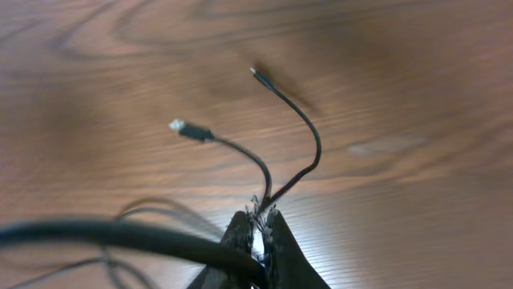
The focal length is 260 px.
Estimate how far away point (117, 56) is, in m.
0.33
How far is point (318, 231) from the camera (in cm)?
30.0
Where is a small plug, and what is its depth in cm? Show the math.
Location: (196, 132)
Endpoints: (169, 123), (213, 138)
Span in pixels = √((213 − 169)² + (138 − 123)²) = 46 px
Physical span ≈ 5.9 cm
Distance from the camera = focal length × physical span / span in pixels = 260 × 5.9 / 46 = 33.3 cm
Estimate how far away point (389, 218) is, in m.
0.29
